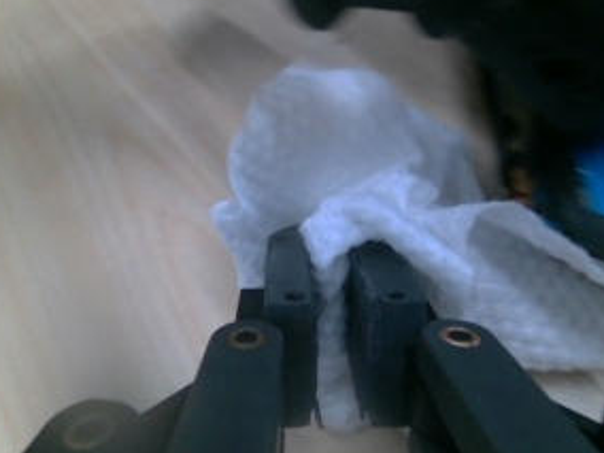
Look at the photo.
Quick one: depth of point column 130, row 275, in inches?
Roughly 5.1in.
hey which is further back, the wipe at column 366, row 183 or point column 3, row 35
Probably point column 3, row 35.
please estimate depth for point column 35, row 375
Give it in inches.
Approximately 4.8in.
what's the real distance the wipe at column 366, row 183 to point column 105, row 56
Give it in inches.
Roughly 5.2in in a straight line.
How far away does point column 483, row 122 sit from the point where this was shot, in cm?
It's about 13.4cm away.
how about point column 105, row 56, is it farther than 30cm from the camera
No.
